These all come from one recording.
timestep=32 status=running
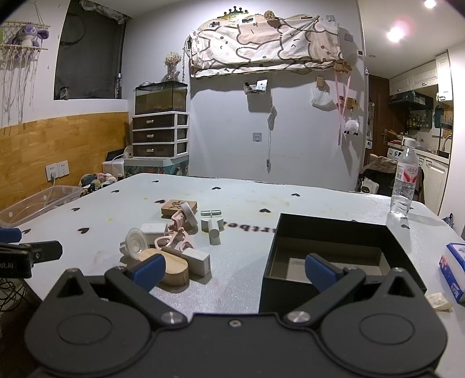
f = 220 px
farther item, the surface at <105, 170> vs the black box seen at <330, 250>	surface at <105, 170>
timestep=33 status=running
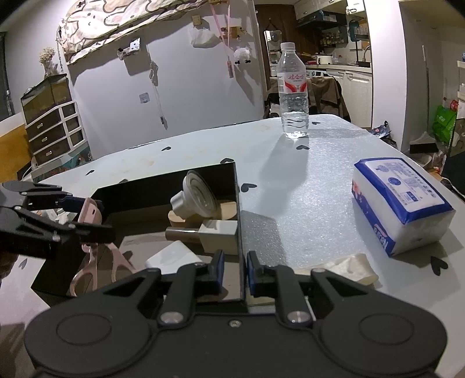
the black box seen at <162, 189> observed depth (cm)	26.0
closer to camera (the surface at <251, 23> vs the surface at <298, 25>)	surface at <251, 23>
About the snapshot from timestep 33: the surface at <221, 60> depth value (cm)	97.6
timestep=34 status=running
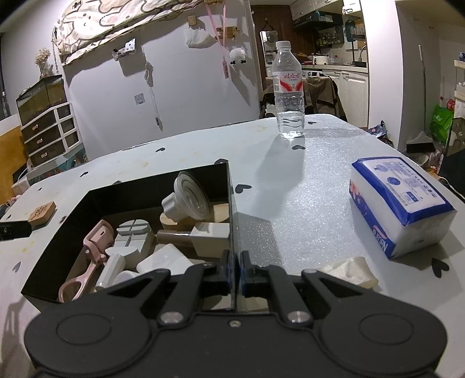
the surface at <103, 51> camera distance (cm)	81.5
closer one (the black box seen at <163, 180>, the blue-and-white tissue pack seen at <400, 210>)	blue-and-white tissue pack
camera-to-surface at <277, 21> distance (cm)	234.7
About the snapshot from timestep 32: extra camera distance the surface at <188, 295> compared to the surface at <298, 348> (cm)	22.3
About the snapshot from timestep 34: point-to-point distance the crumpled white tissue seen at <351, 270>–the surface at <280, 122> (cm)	38.2
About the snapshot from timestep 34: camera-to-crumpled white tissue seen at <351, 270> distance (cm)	16.2
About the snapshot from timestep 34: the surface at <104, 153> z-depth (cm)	115.9
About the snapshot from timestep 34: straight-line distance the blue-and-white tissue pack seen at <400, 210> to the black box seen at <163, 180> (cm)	25.2
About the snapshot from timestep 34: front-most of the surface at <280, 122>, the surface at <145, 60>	surface at <280, 122>
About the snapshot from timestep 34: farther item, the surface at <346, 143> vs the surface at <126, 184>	surface at <346, 143>
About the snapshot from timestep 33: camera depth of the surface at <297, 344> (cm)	4.4
